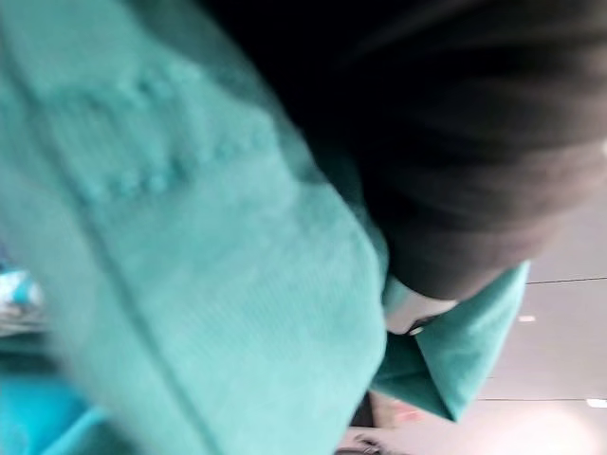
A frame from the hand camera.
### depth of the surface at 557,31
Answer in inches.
1.8

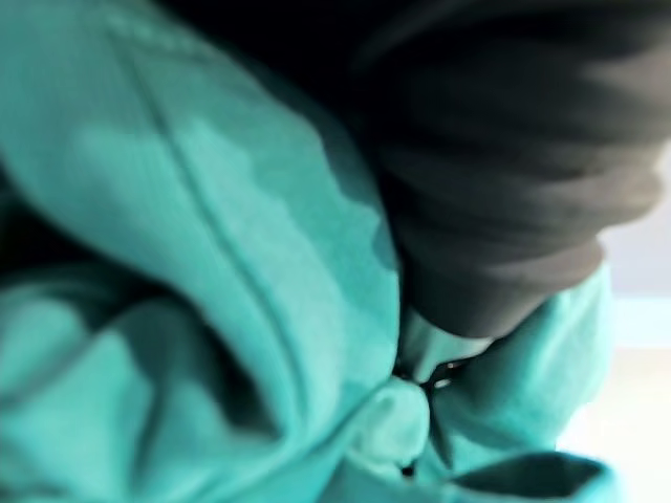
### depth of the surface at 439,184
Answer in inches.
2.6

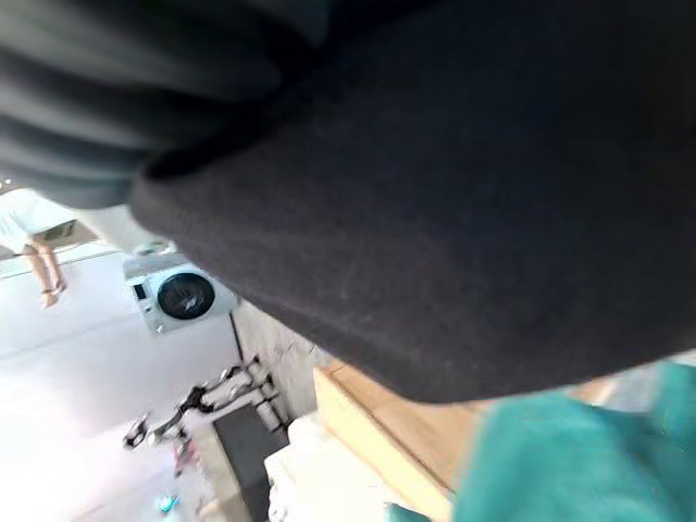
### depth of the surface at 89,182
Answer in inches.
2.5

